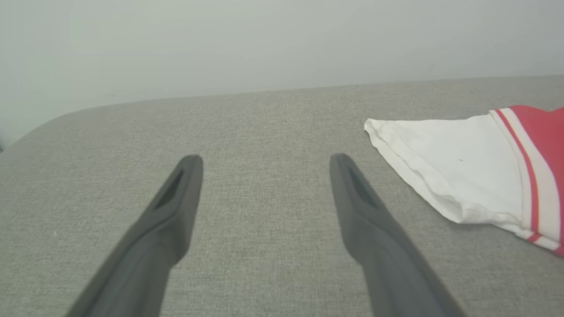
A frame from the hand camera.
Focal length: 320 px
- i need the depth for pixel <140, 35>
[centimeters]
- around 58.2 cm
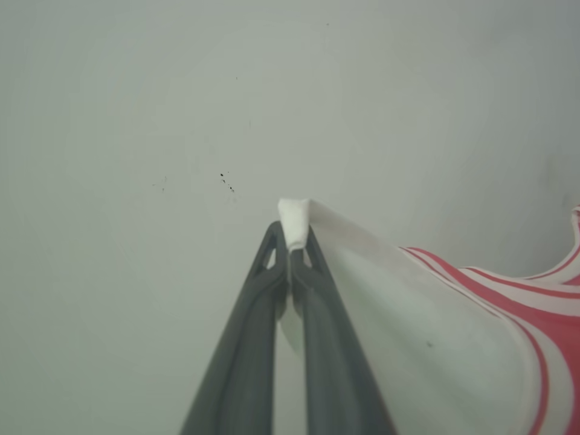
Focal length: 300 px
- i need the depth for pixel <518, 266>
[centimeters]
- around 60.9 cm
